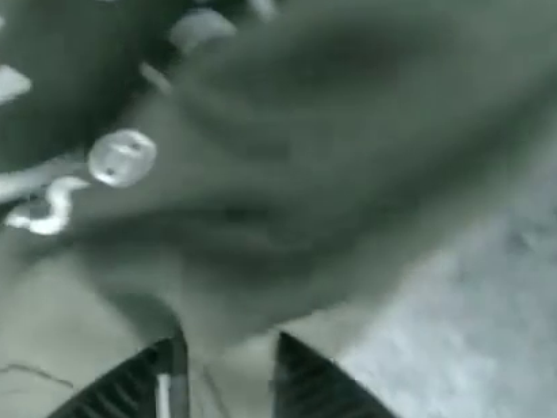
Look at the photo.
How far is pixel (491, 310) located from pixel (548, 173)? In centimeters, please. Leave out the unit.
4.1
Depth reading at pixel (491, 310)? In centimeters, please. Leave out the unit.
17.9
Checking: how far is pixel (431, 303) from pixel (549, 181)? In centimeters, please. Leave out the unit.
4.4
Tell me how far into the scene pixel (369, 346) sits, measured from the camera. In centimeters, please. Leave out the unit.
17.9
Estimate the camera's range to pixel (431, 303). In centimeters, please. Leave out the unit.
17.6
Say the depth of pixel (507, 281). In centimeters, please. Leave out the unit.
17.6
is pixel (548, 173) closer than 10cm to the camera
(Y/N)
N
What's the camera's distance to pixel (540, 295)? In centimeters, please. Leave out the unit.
17.9
